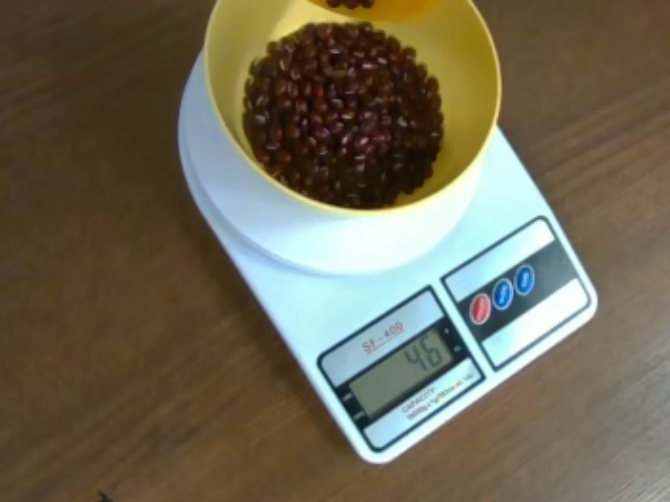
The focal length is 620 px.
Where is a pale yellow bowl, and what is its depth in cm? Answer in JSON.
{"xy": [447, 35], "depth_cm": 28.0}
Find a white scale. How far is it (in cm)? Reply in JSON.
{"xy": [417, 306], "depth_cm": 30.8}
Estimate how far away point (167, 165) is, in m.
0.31
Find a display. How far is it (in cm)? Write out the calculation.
Position in the image: (420, 359)
Endpoints: (359, 400), (446, 344)
Apparent size = √((446 − 359)² + (400 − 344)²) = 103 px
Real size ≈ 5.1 cm
Depth = focal length × real size ÷ apparent size = 620 × 5.1 ÷ 103 = 30.7 cm
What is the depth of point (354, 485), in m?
0.31
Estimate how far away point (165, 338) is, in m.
0.30
